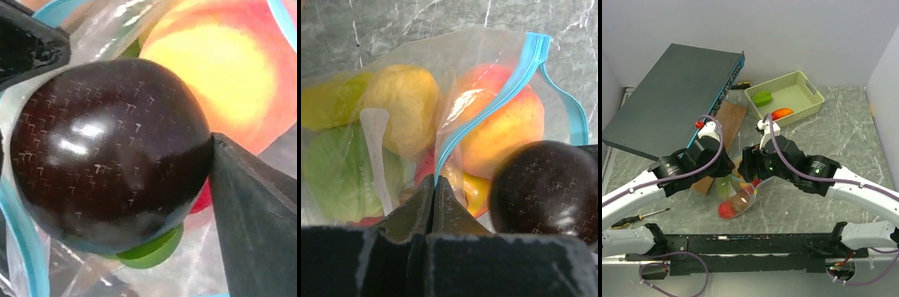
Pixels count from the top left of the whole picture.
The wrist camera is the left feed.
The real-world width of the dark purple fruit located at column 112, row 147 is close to 6 centimetres.
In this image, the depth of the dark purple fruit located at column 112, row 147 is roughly 12 centimetres.
